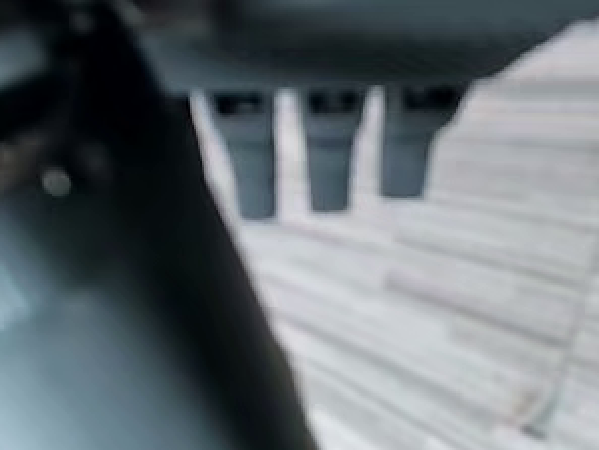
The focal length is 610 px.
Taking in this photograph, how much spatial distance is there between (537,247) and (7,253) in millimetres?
729

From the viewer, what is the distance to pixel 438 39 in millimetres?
66

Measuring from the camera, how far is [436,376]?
82.6cm

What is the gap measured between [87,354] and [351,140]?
0.087 metres

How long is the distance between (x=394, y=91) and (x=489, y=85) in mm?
738

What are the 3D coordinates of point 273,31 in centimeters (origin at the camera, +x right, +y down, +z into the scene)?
(-0.3, -2.0, 6.3)

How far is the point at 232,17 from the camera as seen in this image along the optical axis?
0.061 meters

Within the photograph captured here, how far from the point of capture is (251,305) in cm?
7.0

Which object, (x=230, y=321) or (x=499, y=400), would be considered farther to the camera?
(x=499, y=400)

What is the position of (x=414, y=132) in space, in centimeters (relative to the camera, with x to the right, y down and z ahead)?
(2.5, -2.0, 12.8)

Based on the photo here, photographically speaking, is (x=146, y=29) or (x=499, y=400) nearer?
(x=146, y=29)

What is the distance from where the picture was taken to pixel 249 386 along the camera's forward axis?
0.220 feet

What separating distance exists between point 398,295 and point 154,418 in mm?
860

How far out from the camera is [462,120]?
2.726 feet

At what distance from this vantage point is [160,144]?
62 mm

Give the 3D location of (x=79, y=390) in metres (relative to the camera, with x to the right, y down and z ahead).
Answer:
(-0.022, 0.016, 0.061)

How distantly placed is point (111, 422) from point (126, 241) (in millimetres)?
19

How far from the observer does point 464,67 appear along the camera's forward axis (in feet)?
0.244

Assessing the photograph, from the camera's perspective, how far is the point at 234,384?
0.066 metres

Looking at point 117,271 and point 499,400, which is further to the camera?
point 499,400

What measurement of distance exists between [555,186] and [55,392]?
0.720 metres
